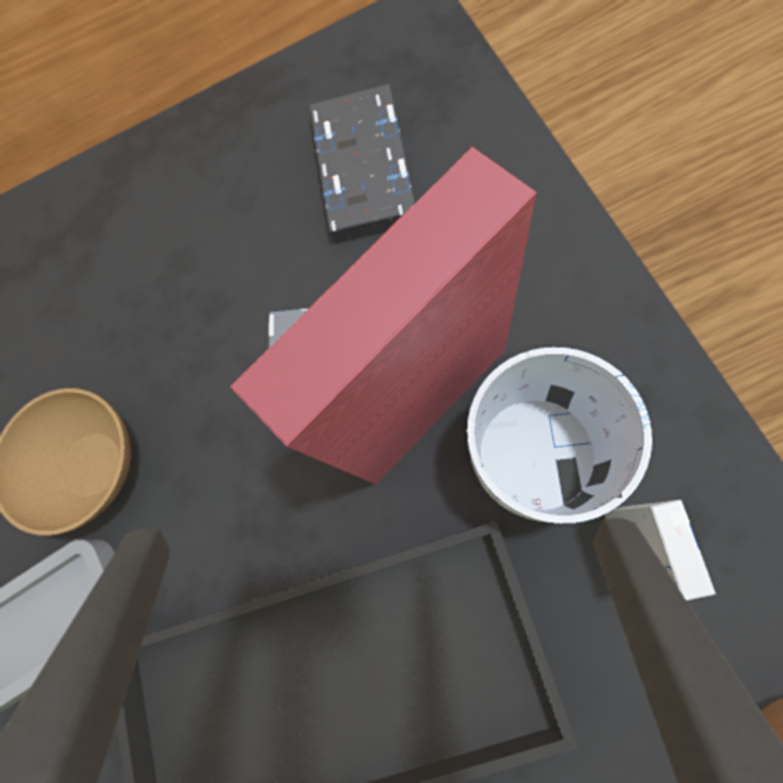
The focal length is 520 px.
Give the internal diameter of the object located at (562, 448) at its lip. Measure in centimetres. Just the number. 8.1
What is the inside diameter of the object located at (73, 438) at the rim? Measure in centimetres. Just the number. 9.3
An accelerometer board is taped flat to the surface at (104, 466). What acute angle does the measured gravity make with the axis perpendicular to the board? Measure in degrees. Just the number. 0
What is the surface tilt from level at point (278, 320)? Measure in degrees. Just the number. 0
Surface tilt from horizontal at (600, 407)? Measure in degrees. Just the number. 87
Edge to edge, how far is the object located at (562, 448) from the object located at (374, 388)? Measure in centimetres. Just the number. 1.9
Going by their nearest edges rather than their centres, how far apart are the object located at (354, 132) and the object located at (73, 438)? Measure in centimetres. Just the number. 19.7
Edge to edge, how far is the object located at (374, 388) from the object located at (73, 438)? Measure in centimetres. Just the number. 14.0
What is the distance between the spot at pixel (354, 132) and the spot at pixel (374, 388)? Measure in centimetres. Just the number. 28.1
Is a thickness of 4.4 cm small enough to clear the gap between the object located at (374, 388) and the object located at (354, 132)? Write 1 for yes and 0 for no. 1
